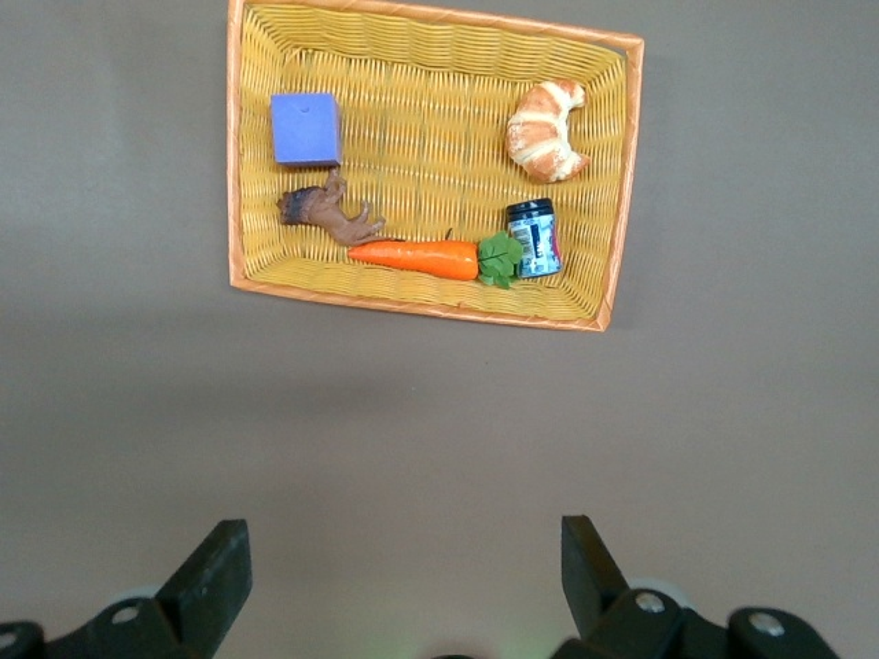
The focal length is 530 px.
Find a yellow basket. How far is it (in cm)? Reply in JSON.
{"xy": [429, 81], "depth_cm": 56.3}
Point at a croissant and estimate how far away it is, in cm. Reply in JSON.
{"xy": [539, 144], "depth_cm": 53.1}
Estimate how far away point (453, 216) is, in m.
0.590
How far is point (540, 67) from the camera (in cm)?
53.8
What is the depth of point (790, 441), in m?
0.632
